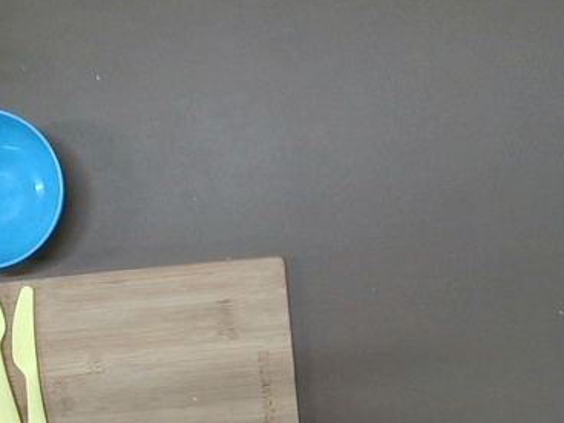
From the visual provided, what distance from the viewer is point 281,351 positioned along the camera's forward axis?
53.0 cm

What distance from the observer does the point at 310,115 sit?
1.833 ft

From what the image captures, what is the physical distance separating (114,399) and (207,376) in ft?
0.288

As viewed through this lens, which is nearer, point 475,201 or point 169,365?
point 169,365

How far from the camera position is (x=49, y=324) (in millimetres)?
510

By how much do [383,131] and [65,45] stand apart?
11.89 inches

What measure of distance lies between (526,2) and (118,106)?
38.2cm

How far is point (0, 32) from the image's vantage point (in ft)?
1.759

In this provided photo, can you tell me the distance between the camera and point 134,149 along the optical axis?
21.33 inches

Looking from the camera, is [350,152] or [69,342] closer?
[69,342]

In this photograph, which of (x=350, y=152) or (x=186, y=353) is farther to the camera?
(x=350, y=152)

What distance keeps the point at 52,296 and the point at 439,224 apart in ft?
1.175

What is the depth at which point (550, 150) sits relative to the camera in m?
0.578

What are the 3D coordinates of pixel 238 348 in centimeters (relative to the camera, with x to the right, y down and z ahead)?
(-3.9, 12.4, 52.6)

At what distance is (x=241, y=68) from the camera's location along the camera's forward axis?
555 millimetres

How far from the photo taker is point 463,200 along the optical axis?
56.8cm

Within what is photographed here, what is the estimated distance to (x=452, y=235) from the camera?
565 millimetres

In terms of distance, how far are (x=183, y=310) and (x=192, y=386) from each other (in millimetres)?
70

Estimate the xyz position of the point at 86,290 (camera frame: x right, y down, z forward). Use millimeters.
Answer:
(-176, 71, 516)

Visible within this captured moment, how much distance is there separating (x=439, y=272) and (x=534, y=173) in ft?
0.407

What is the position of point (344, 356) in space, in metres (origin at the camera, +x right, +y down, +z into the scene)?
(0.057, 0.134, 0.548)
